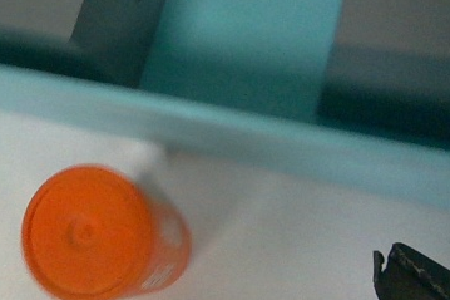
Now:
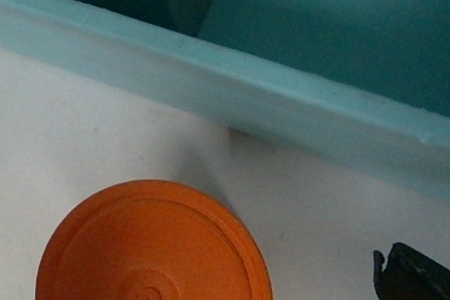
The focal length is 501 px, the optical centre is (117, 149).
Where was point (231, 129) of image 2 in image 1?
[168, 148]
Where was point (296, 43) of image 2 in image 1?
[205, 84]
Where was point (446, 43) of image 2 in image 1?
[305, 71]
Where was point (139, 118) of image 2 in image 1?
[104, 149]
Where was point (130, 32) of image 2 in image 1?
[53, 82]
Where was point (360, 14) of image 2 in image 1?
[245, 59]
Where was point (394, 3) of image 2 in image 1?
[267, 49]
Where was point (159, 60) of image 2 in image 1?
[74, 97]
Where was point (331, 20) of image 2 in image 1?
[227, 66]
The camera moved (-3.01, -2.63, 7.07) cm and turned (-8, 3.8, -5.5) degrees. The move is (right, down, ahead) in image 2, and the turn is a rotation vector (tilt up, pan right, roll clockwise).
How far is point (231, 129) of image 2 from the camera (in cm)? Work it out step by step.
In image 1: (168, 148)
Lens distortion: small
Without the rotation = (168, 148) rotated by (8, -3.8, 5.5) degrees = (138, 81)
Parallax in x = 138 − 231 = -93 px
Pixels from centre = 138 − 117 = 21 px
Depth = (focal length × move right − pixels from centre × move ahead) / parallax = (501 × (-3.01) − 21 × 7.07) / (-93) = (-1508.01 − 148.47) / (-93) = -1656.48 / (-93) = 17.8 cm
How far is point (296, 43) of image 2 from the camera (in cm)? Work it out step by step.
In image 1: (205, 84)
Lens distortion: small
Without the rotation = (205, 84) rotated by (8, -3.8, 5.5) degrees = (182, 20)
Parallax in x = 182 − 296 = -114 px
Pixels from centre = 182 − 117 = 65 px
Depth = (focal length × move right − pixels from centre × move ahead) / parallax = (501 × (-3.01) − 65 × 7.07) / (-114) = (-1508.01 − 459.55) / (-114) = -1967.56 / (-114) = 17.3 cm
